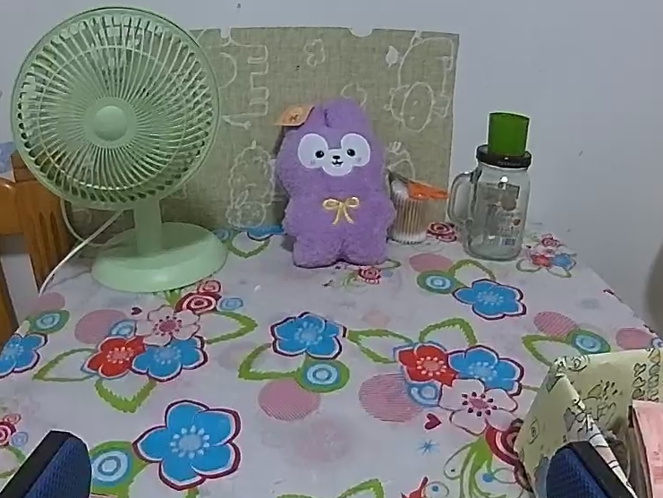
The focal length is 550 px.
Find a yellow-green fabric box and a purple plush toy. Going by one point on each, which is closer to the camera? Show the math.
Yellow-green fabric box: pixel (645, 374), depth ≈ 34.6 cm
Purple plush toy: pixel (332, 160), depth ≈ 67.3 cm
Compare the depths: 34.6 < 67.3
Closer to the camera: yellow-green fabric box
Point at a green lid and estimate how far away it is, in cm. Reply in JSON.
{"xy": [505, 128], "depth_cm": 63.8}
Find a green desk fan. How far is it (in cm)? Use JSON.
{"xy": [113, 96], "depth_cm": 48.0}
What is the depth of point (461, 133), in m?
0.771
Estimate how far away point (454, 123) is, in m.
0.764
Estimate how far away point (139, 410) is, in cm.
44.0
